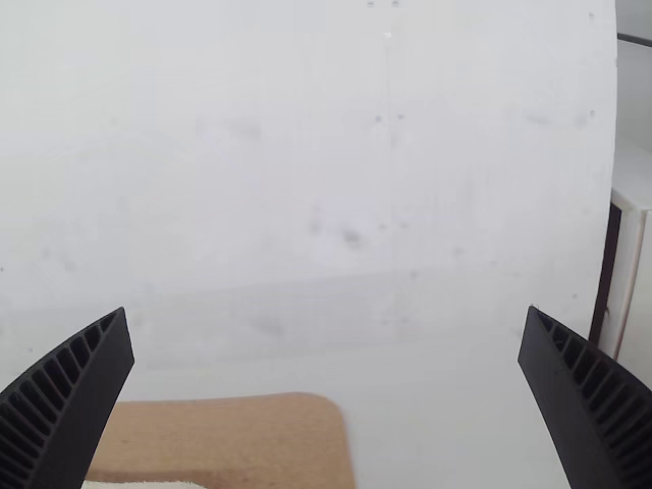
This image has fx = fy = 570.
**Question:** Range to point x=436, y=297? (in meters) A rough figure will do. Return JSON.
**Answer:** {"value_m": 0.82}

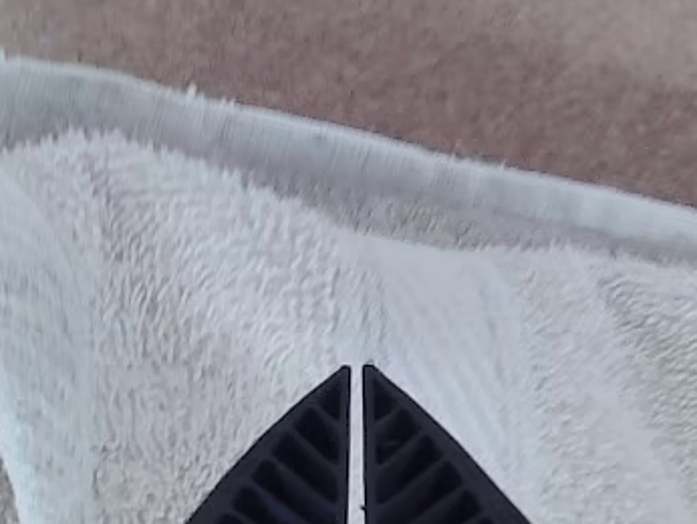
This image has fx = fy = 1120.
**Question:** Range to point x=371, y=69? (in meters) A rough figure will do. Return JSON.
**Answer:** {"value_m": 0.20}

